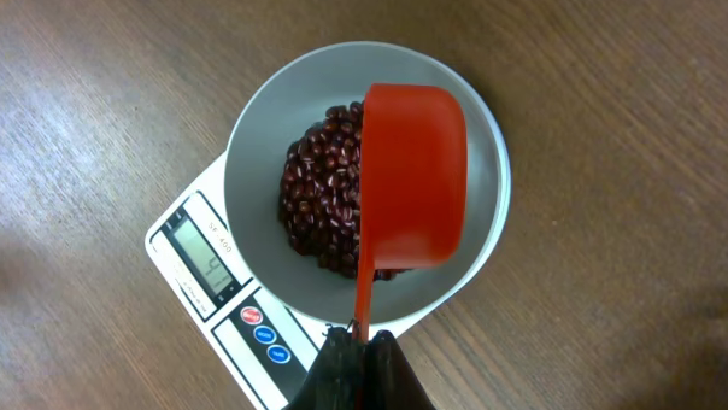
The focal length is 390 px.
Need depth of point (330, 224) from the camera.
199 millimeters from the camera.
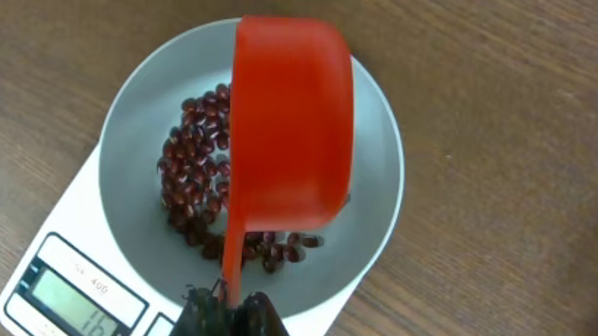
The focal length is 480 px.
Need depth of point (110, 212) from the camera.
184 millimeters from the camera.
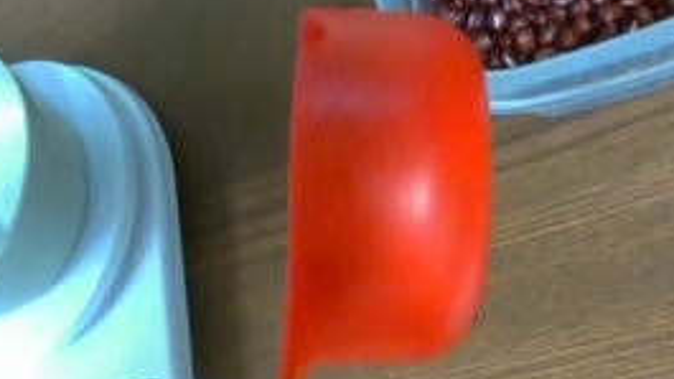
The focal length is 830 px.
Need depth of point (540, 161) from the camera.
304 millimeters from the camera.
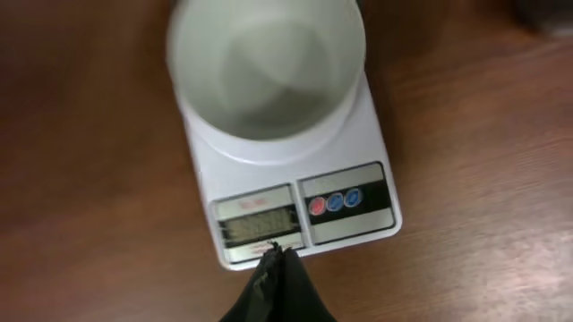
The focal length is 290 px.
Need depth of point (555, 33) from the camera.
237 millimeters from the camera.
